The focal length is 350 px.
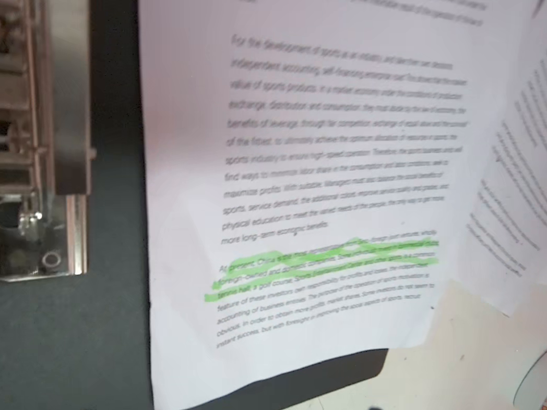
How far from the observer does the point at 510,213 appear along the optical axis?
28.7cm

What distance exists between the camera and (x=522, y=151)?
10.49 inches

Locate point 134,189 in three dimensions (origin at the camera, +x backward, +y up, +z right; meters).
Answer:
(-0.119, 0.005, -0.050)

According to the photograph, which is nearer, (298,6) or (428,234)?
(298,6)

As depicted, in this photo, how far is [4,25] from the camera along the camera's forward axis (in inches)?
3.29

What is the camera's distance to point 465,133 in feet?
0.721

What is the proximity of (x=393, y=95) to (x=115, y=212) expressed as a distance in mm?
135

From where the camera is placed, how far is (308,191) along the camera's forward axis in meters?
0.166

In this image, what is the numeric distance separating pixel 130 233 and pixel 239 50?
7.2 centimetres

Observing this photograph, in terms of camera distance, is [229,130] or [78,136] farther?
[229,130]

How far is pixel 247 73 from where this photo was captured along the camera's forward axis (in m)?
0.131

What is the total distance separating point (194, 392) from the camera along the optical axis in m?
0.163

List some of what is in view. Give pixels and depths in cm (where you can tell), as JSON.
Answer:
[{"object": "green-highlighted passage", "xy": [329, 263], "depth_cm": 18.9}, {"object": "silver metal clip bar", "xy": [30, 106]}]

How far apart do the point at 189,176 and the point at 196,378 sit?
94mm

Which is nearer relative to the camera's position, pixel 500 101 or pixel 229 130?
pixel 229 130

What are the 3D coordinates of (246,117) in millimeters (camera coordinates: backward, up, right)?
(-136, 31, -11)

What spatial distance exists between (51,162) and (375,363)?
0.789ft

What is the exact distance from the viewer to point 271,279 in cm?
16.9
